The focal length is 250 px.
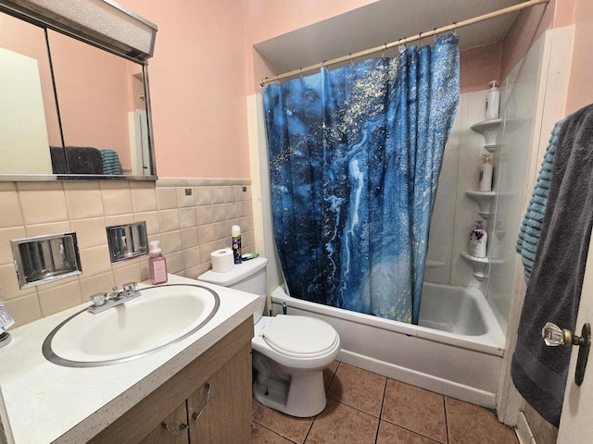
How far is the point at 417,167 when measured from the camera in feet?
4.17

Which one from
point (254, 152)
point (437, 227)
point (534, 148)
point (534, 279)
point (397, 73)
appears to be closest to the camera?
point (534, 279)

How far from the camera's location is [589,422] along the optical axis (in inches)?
16.9

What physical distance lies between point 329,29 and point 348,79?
309mm

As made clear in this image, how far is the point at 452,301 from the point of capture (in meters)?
1.87

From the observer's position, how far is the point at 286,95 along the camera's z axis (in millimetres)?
1546

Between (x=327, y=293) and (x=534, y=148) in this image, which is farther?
(x=327, y=293)

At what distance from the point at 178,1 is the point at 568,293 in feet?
5.90

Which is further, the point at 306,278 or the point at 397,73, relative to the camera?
the point at 306,278

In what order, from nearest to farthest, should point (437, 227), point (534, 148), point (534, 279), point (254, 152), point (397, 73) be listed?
point (534, 279)
point (534, 148)
point (397, 73)
point (254, 152)
point (437, 227)

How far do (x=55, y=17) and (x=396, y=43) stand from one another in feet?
4.46

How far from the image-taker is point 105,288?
923 millimetres

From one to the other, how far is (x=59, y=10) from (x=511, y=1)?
1859 mm

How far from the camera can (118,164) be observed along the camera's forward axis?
937 millimetres

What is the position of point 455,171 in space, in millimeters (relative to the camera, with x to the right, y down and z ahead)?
(1198, -381, 1848)

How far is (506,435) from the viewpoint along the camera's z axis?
114 centimetres

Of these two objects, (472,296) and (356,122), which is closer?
(356,122)

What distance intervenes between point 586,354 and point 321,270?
1250 millimetres

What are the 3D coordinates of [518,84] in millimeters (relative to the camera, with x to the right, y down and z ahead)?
(1153, -715, 1273)

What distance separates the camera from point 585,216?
1.91 feet

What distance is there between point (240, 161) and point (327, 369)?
4.71 ft

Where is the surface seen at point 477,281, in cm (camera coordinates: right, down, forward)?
(137, 45, 186)

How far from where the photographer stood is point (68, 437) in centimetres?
40
